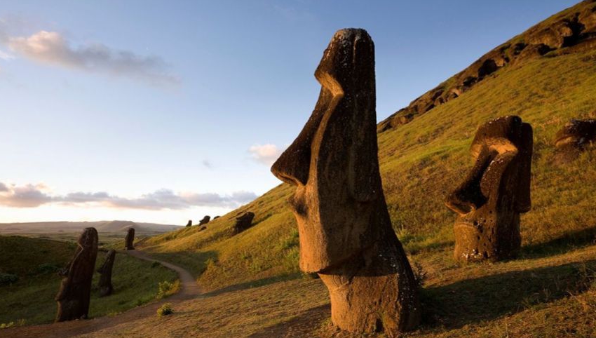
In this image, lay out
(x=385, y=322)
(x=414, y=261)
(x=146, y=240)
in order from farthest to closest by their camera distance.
1. (x=146, y=240)
2. (x=414, y=261)
3. (x=385, y=322)

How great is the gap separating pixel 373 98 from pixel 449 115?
61.2 metres

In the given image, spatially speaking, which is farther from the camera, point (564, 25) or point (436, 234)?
point (564, 25)

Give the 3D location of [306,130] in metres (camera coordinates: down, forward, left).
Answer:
(-0.77, 7.35, -0.17)

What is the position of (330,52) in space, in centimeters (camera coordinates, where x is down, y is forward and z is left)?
(-230, 728, -64)

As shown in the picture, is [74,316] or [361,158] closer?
[361,158]

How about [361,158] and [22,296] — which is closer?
[361,158]

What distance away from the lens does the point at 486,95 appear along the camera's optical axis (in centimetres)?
6304

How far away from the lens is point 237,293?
16743 millimetres

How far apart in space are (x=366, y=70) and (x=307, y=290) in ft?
28.0

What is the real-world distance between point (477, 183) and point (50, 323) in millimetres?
19601

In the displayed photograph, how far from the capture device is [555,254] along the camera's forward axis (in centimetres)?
1065

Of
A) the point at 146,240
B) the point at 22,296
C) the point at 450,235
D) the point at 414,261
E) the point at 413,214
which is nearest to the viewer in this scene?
the point at 414,261

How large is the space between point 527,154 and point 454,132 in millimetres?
37104

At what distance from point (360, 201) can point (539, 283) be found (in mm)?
3983

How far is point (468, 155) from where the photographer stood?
89.2ft

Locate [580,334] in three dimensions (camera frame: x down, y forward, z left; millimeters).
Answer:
(2277, 5156, -3872)

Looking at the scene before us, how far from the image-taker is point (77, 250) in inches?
721

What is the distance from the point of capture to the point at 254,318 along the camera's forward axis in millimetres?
10060

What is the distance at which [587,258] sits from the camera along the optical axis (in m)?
8.37

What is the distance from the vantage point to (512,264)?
980 centimetres

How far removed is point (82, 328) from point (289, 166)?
43.0ft

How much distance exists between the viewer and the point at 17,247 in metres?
36.0
